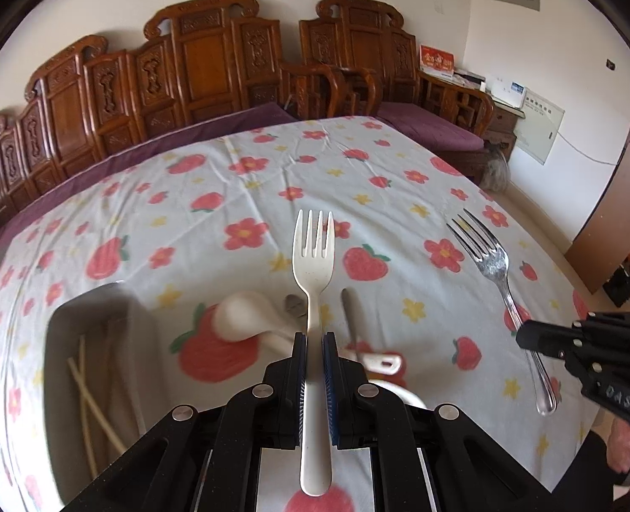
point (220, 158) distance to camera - 45.0 cm.
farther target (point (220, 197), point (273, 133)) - Point (273, 133).
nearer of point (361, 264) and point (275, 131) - Point (361, 264).
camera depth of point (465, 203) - 37.4 cm.
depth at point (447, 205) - 36.3 cm.
